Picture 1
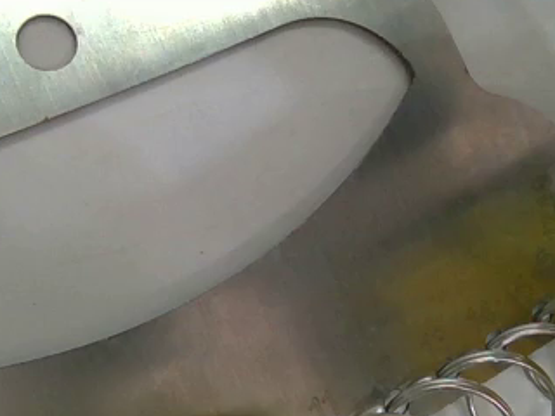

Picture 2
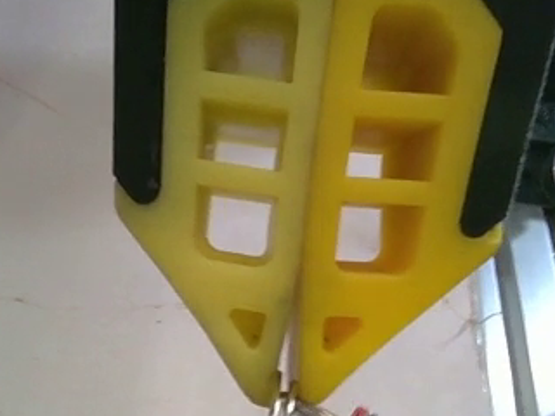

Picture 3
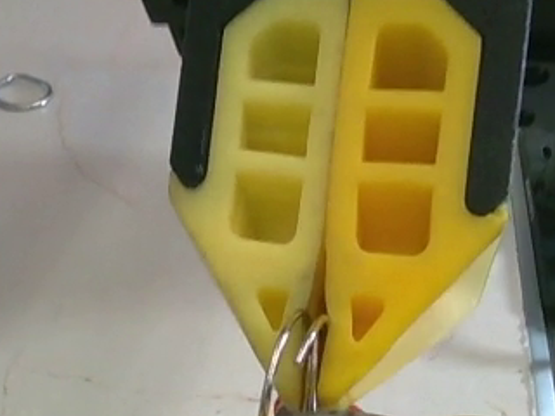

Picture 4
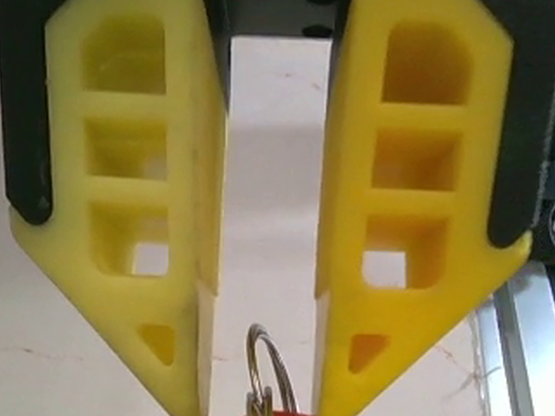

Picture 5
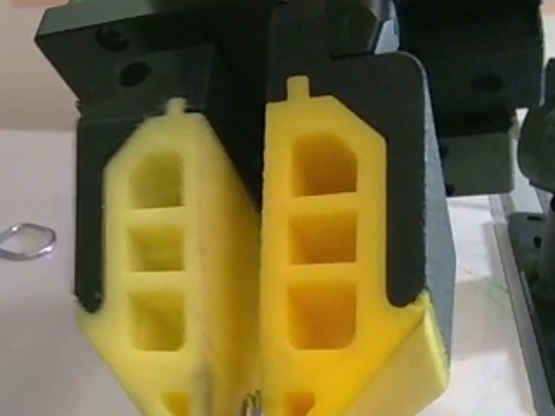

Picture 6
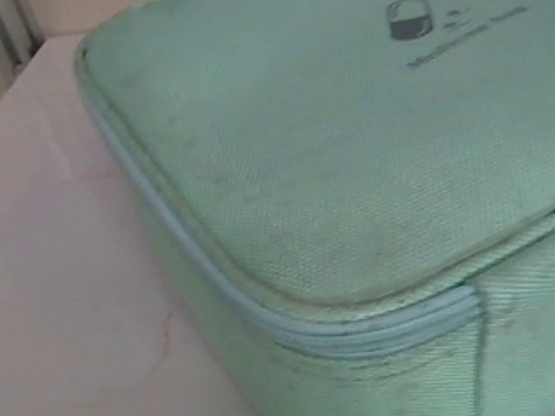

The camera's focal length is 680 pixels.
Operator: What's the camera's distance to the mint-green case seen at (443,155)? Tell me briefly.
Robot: Its depth is about 20.2 centimeters.
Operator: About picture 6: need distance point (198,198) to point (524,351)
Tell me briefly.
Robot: Best guess: 10.3 centimeters.
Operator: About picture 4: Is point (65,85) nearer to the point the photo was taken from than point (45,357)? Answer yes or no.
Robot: Yes.
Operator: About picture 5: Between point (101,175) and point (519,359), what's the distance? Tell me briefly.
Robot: roughly 32.8 centimeters
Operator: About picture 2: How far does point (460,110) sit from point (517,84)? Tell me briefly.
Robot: roughly 0.7 centimeters
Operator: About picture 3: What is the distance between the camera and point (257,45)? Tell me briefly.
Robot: 10.5 centimeters or so.
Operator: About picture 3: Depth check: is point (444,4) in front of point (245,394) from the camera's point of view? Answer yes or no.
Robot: Yes.
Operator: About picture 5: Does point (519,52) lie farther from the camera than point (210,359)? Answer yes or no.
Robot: Yes.
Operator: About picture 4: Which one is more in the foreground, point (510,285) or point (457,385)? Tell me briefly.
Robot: Point (457,385), I think.
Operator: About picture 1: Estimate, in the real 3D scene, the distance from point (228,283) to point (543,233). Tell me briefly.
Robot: Close to 5.8 centimeters.
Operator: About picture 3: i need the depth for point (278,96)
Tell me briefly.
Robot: I'd estimate 10.2 centimeters.
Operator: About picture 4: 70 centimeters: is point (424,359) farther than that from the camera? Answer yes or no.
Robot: No.
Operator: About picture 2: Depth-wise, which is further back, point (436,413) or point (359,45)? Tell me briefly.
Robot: The more distant is point (436,413).
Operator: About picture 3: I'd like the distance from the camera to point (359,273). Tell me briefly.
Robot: Maybe 9.6 centimeters.
